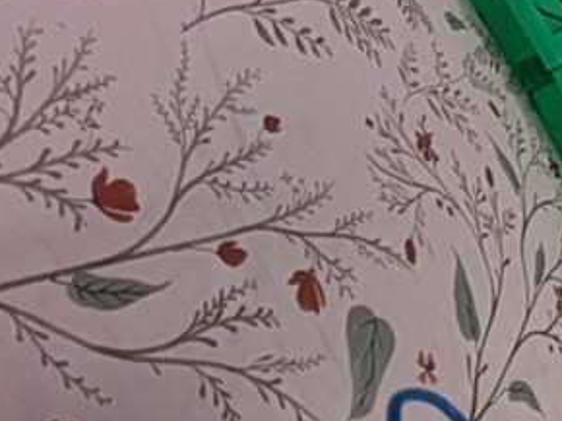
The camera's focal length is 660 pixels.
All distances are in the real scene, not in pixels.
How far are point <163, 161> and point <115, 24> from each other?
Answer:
About 3.7 cm, straight-line.
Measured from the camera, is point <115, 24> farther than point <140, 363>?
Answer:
yes
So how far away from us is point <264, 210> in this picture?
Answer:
16.5 cm from the camera.
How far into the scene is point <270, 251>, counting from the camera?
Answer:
The depth is 16.0 cm.
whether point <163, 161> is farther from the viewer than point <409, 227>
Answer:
no
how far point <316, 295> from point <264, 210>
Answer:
2.5 cm
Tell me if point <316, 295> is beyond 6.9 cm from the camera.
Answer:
yes
